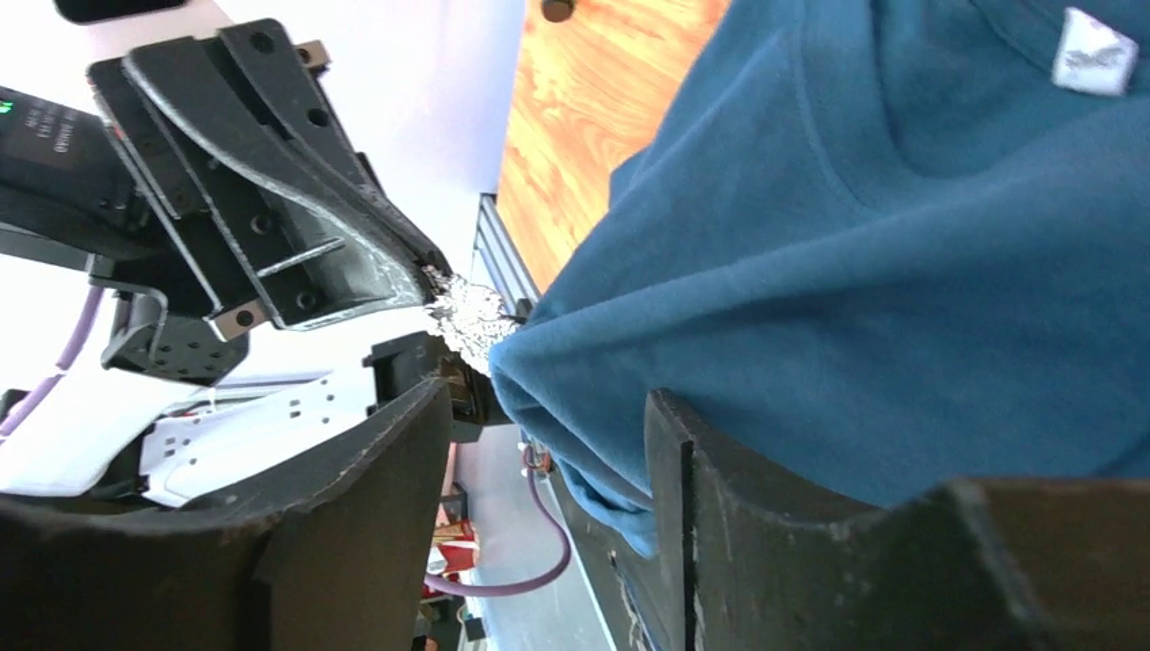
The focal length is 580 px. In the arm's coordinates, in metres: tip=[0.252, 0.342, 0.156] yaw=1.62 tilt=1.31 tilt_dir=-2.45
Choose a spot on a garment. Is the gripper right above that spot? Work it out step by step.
Garment: at (841, 271)
Going straight down, the gripper lands at: (911, 372)
Error right in the picture ≈ 0.039 m, after correcting for the viewing angle (in raw pixels, the point is left of the landing spot)
Error up in the picture ≈ 0.029 m
Picture right, in the arm's axes = (cos(yaw), sin(yaw)) = (cos(1.62), sin(1.62)) = (-0.049, 0.999)
Picture up, in the arm's axes = (-sin(yaw), cos(yaw)) = (-0.999, -0.049)
Move = error right × picture right + error up × picture up = 0.039 × (-0.049, 0.999) + 0.029 × (-0.999, -0.049) = (-0.031, 0.038) m
Goal = tip + move = (0.252, 0.342) + (-0.031, 0.038) = (0.221, 0.380) m
Distance to move = √((-0.031)² + 0.038²) = 0.049 m
Lined up (within 0.02 m)? 0.049 ≥ 0.02, so no
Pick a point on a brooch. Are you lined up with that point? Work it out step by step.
Brooch: at (468, 315)
Going straight down, the gripper lands at: (911, 372)
Error right in the picture ≈ -0.021 m
Error up in the picture ≈ 0.020 m
Picture right, in the arm's axes = (cos(yaw), sin(yaw)) = (cos(1.62), sin(1.62)) = (-0.049, 0.999)
Picture up, in the arm's axes = (-sin(yaw), cos(yaw)) = (-0.999, -0.049)
Move = error right × picture right + error up × picture up = -0.021 × (-0.049, 0.999) + 0.020 × (-0.999, -0.049) = (-0.019, -0.022) m
Goal = tip + move = (0.252, 0.342) + (-0.019, -0.022) = (0.233, 0.320) m
Distance to move = √((-0.019)² + (-0.022)²) = 0.029 m
Lined up (within 0.02 m)? 0.029 ≥ 0.02, so no
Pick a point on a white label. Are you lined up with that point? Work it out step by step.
White label: at (1093, 52)
Going straight down, the gripper lands at: (911, 372)
Error right in the picture ≈ 0.055 m
Error up in the picture ≈ 0.087 m
Picture right, in the arm's axes = (cos(yaw), sin(yaw)) = (cos(1.62), sin(1.62)) = (-0.049, 0.999)
Picture up, in the arm's axes = (-sin(yaw), cos(yaw)) = (-0.999, -0.049)
Move = error right × picture right + error up × picture up = 0.055 × (-0.049, 0.999) + 0.087 × (-0.999, -0.049) = (-0.090, 0.051) m
Goal = tip + move = (0.252, 0.342) + (-0.090, 0.051) = (0.162, 0.393) m
Distance to move = √((-0.090)² + 0.051²) = 0.103 m
Lined up (within 0.02 m)? 0.103 ≥ 0.02, so no
